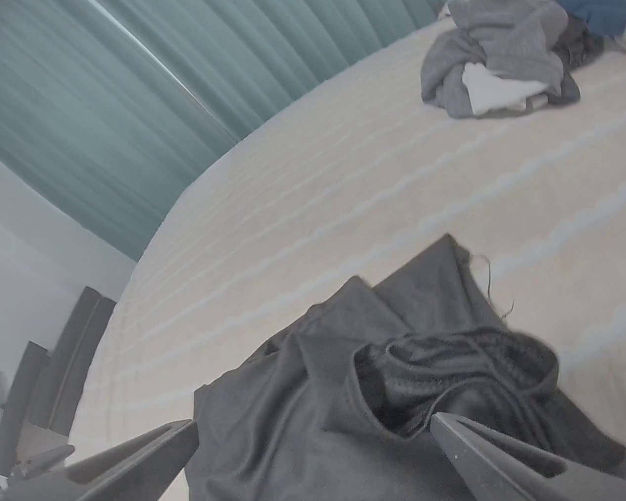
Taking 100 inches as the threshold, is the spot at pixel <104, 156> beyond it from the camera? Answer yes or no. no
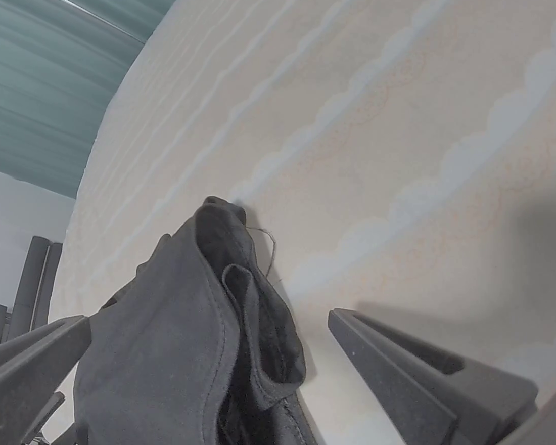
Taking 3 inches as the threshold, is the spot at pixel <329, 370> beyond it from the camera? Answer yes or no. yes
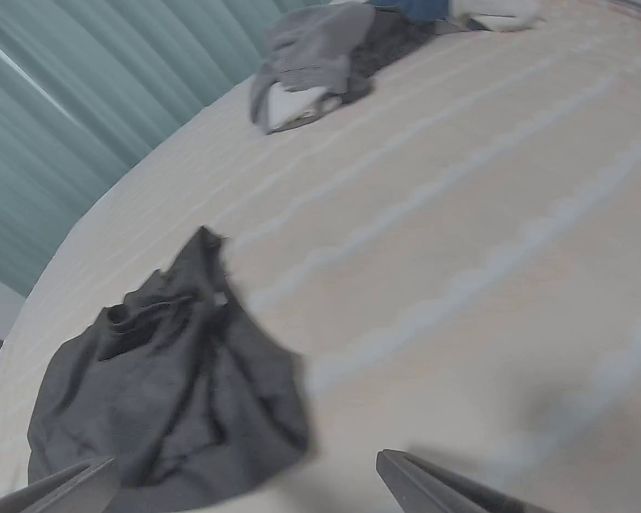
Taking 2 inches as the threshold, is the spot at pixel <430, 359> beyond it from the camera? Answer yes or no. yes
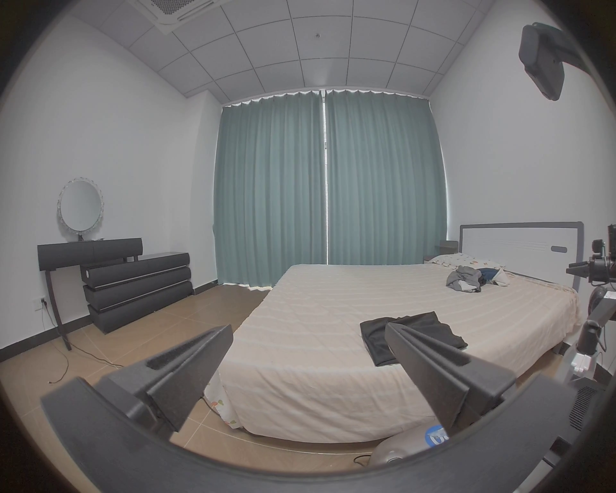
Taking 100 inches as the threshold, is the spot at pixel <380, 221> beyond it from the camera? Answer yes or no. no
